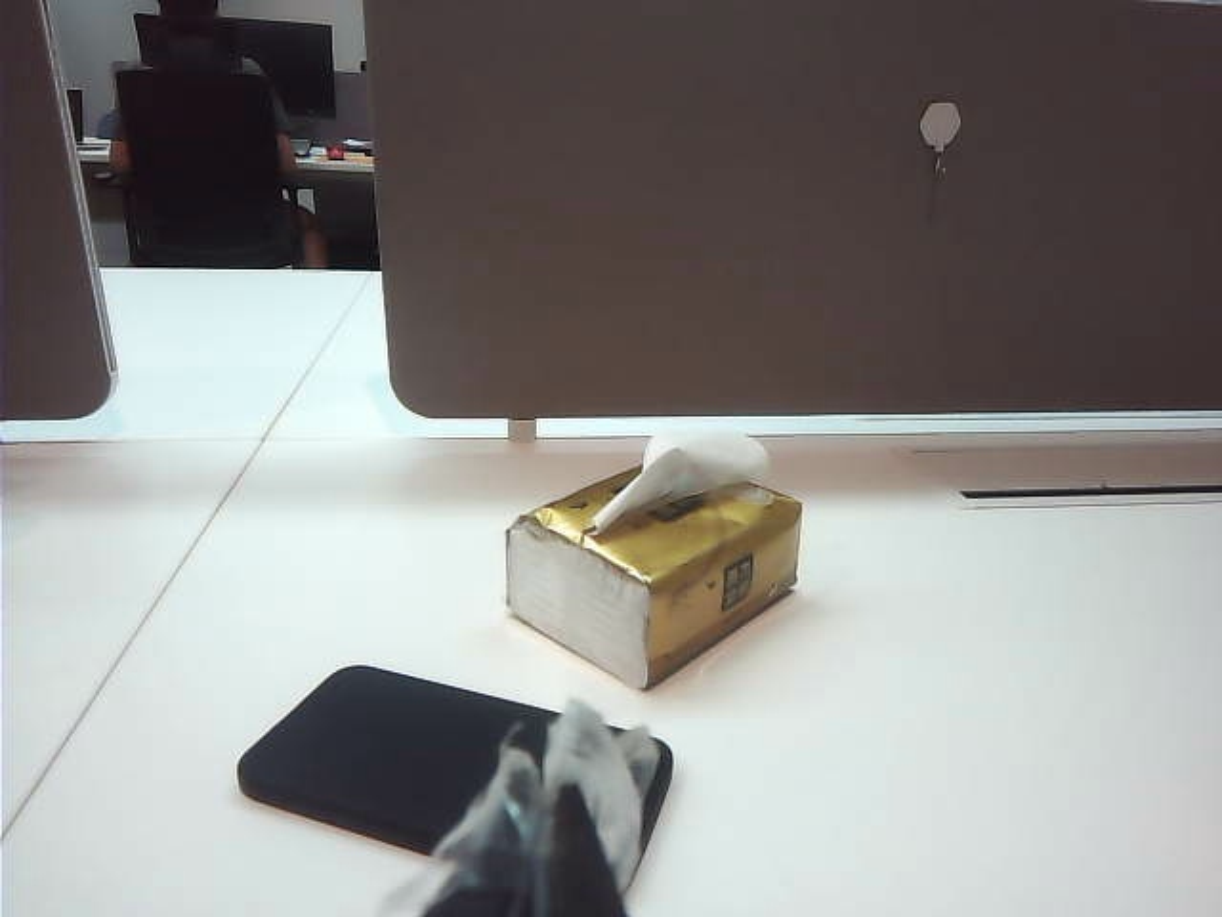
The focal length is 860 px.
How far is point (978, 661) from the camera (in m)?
0.444
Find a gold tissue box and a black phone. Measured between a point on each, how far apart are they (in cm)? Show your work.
Gold tissue box: at (638, 597), depth ≈ 39.4 cm
Black phone: at (384, 755), depth ≈ 34.8 cm
Gap across the image ≈ 11.7 cm
Depth gap = 39.4 − 34.8 = 4.6 cm
Straight-line distance = √(gap across the image² + depth gap²) = √(11.7² + 4.6²) = 12.6 cm
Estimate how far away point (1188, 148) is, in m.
0.680
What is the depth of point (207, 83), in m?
2.699
